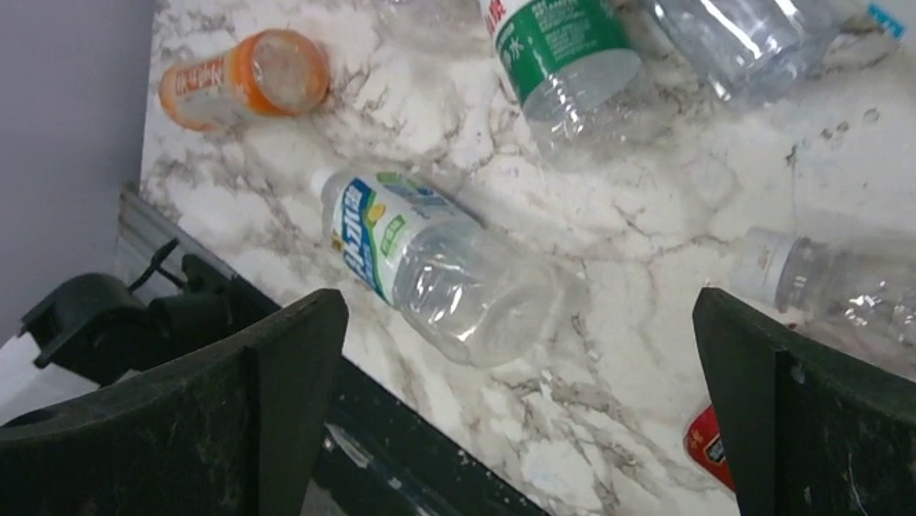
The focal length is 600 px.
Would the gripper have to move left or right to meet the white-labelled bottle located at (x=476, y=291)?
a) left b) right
a
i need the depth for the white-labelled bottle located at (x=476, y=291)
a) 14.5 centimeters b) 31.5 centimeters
b
